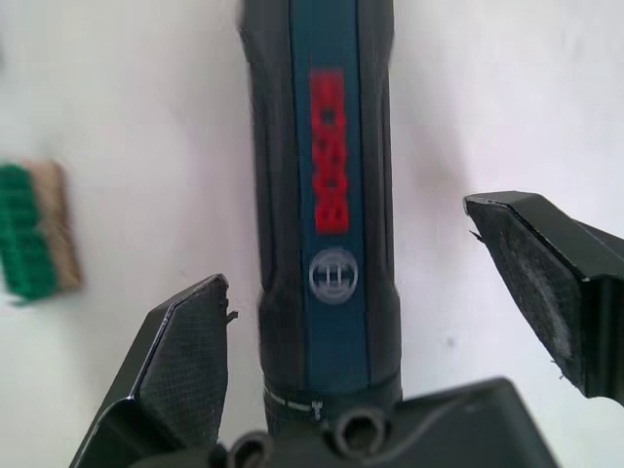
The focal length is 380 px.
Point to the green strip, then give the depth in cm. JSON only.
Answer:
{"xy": [34, 245], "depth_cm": 12.3}

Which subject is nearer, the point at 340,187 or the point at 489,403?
the point at 489,403

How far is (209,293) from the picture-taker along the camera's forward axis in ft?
0.320

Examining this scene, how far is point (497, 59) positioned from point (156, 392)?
118 millimetres

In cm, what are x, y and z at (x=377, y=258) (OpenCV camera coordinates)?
(1.5, 0.6, 8.6)

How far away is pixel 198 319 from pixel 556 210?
0.080m

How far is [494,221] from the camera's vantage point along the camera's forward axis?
0.088 metres

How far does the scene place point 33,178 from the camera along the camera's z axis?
0.391 ft

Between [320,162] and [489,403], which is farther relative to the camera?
[320,162]

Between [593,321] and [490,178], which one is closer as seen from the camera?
[593,321]

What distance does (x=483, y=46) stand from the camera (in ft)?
0.348

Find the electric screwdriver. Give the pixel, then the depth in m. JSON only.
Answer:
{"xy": [327, 186], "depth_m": 0.082}

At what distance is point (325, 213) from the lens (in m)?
0.083

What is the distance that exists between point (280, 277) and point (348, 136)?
35 mm

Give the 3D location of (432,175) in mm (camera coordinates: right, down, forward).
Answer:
(34, -16, 108)

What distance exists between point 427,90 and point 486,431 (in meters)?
0.090

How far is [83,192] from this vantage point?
0.395ft

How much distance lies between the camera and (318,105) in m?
0.081

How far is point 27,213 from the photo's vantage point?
12.1 centimetres
